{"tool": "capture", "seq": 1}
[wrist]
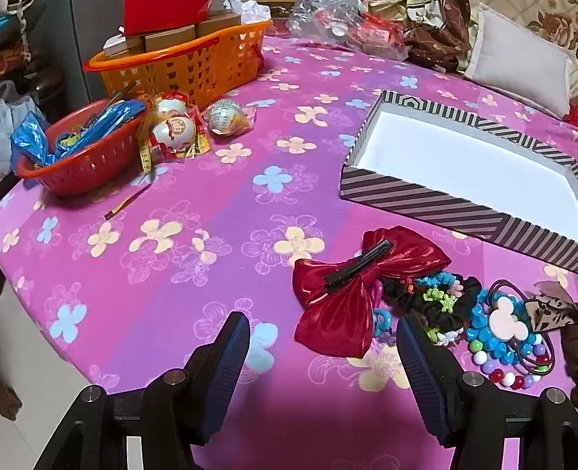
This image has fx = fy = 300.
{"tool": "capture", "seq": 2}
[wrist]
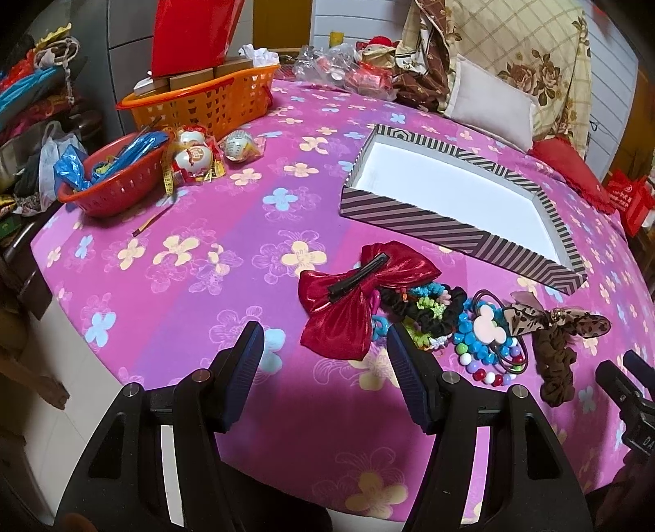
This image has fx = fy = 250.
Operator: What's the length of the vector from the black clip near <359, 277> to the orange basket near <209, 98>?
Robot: Approx. 0.348 m.
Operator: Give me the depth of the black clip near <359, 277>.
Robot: Approx. 0.176 m.
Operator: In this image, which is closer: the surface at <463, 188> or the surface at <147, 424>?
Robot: The surface at <147, 424>.
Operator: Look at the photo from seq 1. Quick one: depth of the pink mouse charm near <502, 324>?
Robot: Approx. 0.160 m.
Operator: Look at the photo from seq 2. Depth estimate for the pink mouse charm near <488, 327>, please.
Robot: Approx. 0.165 m.
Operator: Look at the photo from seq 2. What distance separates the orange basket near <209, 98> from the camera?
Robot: Approx. 0.290 m.
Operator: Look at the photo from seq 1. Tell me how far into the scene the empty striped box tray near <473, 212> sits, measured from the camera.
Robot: Approx. 0.217 m.
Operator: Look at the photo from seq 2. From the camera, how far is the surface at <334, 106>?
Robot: Approx. 0.537 m.
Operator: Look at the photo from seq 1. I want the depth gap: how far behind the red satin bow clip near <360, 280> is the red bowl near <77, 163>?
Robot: Approx. 0.054 m.
